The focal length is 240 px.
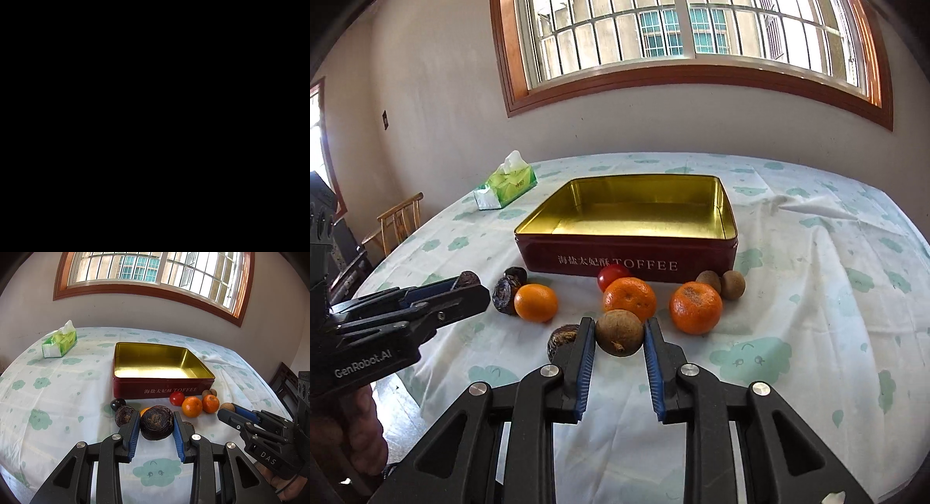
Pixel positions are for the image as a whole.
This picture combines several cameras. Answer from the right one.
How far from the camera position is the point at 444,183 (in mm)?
1296

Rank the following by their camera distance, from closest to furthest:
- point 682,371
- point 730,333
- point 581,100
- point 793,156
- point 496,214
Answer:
point 682,371, point 730,333, point 496,214, point 793,156, point 581,100

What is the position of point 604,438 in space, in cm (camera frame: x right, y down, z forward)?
(-1.0, 11.7, 11.7)

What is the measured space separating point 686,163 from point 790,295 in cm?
45.2

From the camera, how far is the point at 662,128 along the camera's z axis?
710 millimetres

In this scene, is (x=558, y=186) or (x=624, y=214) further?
(x=558, y=186)

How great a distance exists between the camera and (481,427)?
0.044m

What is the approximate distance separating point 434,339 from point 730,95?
0.874 m

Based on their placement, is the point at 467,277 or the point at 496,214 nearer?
the point at 467,277

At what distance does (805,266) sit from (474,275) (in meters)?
0.314

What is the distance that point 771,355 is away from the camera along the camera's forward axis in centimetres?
14.0

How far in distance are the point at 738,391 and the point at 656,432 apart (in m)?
0.085

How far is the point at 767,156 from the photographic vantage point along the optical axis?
0.618m

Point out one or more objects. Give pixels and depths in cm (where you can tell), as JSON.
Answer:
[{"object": "small brown round fruit", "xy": [620, 338], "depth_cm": 10.7}, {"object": "red tomato", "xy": [613, 274]}, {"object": "wooden chair", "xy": [398, 225]}]

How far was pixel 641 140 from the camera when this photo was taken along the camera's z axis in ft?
2.493

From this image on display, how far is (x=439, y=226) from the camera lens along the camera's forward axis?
47.9 centimetres

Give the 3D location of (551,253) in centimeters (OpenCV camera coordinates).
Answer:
(-7.3, 0.1, 24.7)

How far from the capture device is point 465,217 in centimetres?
48.0
